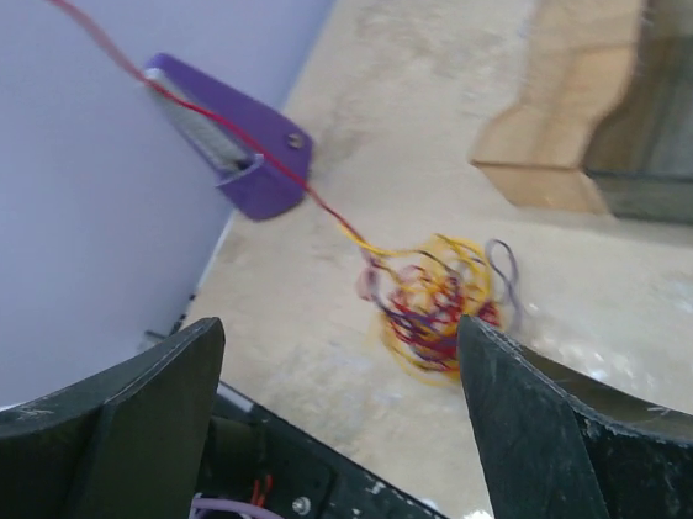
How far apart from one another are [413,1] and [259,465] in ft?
1.820

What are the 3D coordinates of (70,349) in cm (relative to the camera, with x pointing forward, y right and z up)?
(59.4, -34.4, -11.2)

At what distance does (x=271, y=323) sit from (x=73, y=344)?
0.277 meters

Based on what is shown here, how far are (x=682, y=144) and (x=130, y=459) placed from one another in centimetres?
37.5

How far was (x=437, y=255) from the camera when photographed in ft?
1.363

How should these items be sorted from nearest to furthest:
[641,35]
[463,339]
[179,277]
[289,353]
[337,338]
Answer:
[463,339] → [641,35] → [337,338] → [289,353] → [179,277]

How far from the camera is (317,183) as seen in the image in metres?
0.569

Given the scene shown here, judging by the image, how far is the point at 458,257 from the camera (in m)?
0.401

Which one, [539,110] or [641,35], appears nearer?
[641,35]

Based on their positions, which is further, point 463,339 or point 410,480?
point 410,480

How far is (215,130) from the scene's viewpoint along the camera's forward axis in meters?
0.515

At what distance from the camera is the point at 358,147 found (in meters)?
0.548

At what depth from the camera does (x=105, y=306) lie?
0.616m

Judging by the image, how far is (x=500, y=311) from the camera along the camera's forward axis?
358mm

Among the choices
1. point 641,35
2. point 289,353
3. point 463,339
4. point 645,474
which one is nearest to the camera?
point 645,474

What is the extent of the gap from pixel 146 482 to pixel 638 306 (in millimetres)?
306

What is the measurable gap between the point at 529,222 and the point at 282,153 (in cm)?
29.8

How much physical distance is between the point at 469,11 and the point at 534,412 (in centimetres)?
53.6

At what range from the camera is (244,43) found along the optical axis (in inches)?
27.76

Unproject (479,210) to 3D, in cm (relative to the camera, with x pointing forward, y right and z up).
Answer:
(40.9, 11.1, 4.1)

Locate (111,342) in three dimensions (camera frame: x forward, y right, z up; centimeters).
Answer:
(62.7, -30.8, -10.8)

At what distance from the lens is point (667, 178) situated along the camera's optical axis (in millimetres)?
260

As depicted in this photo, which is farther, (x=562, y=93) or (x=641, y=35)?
(x=562, y=93)
